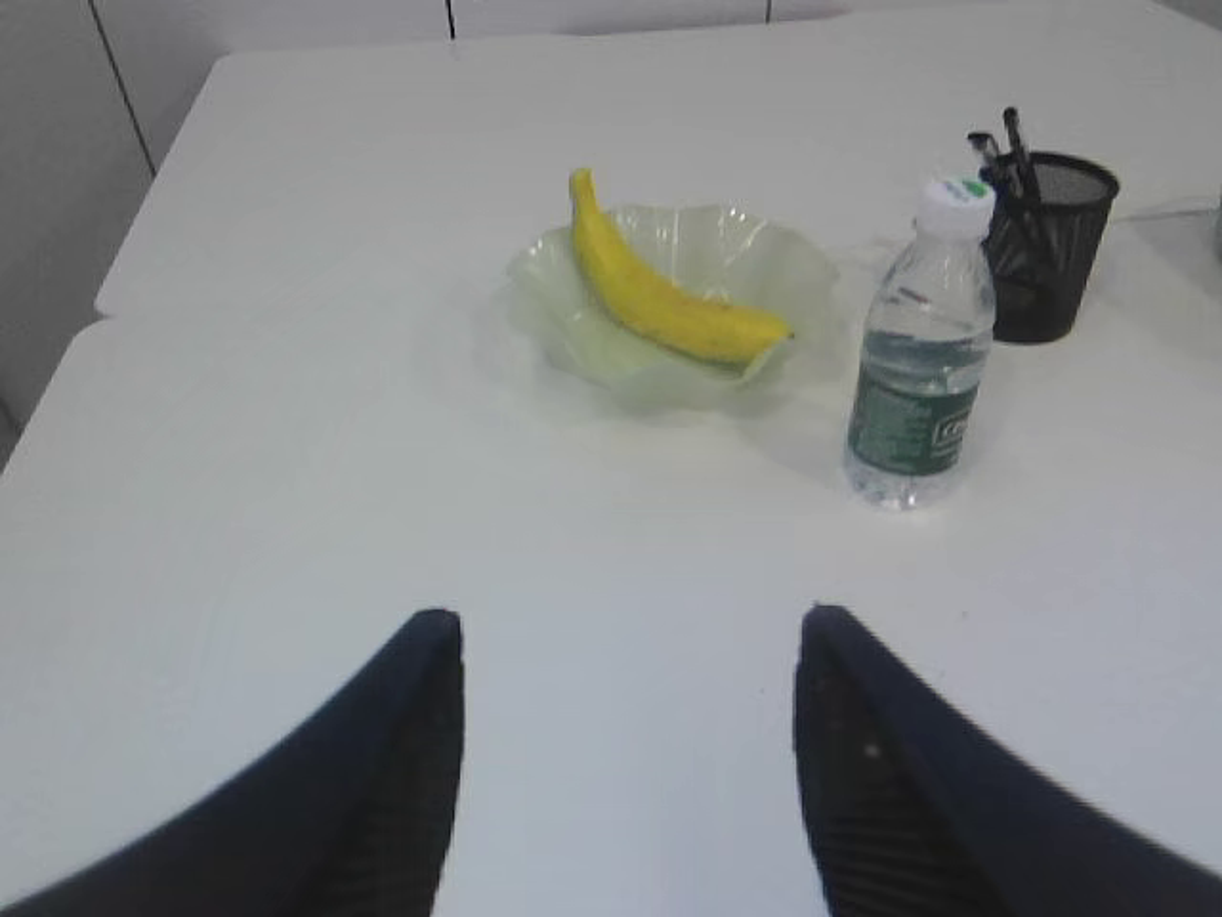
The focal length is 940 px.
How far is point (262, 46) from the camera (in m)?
1.14
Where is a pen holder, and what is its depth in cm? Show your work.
Position in the image: (1041, 243)
Endpoints: (1003, 341), (1066, 155)
Size in the image = √((1066 - 1003)² + (341 - 155)²) = 196 px
Actual size ≈ 12.9 cm
Distance = focal length × actual size / size in the image = 940 × 12.9 / 196 = 61.9 cm
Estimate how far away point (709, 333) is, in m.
0.59
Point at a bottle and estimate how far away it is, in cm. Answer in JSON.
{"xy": [930, 316], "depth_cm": 43.9}
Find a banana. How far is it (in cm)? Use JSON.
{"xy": [707, 329], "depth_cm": 59.4}
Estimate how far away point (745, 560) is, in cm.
48.7
